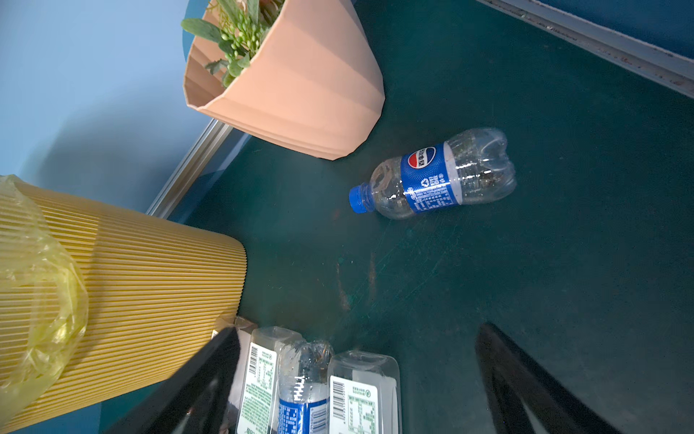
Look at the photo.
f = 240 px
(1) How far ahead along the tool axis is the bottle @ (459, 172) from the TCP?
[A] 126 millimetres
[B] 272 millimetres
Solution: [A] 126 millimetres
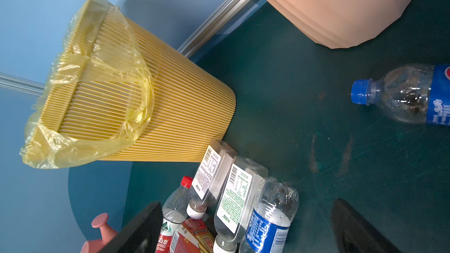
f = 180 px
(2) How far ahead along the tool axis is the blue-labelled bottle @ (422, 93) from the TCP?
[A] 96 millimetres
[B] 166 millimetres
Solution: [A] 96 millimetres
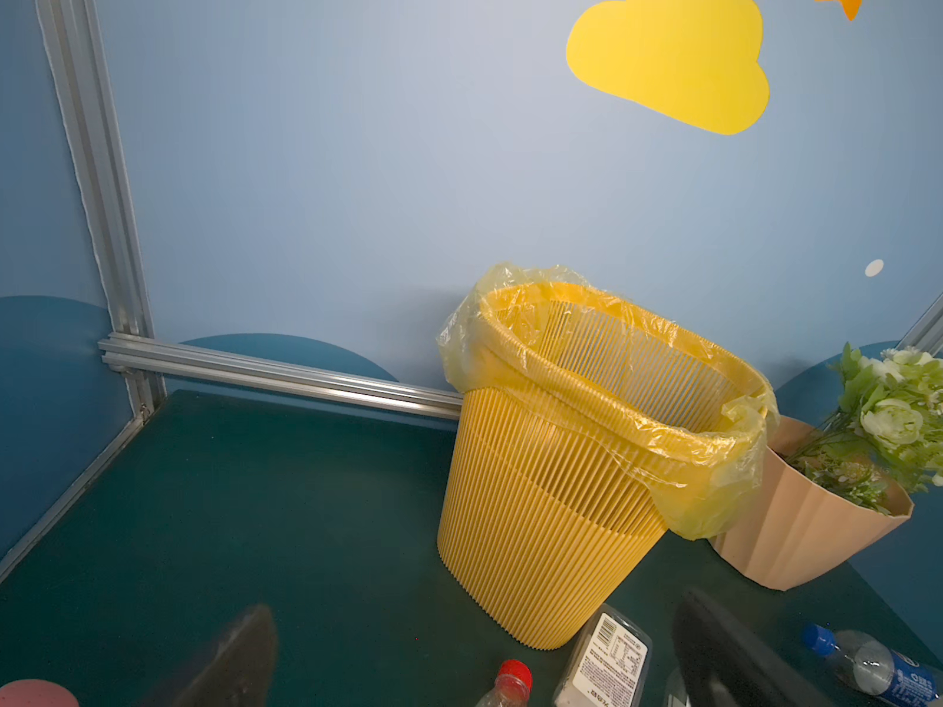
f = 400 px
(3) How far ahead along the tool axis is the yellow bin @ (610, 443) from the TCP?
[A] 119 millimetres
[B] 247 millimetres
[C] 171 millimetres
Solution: [C] 171 millimetres
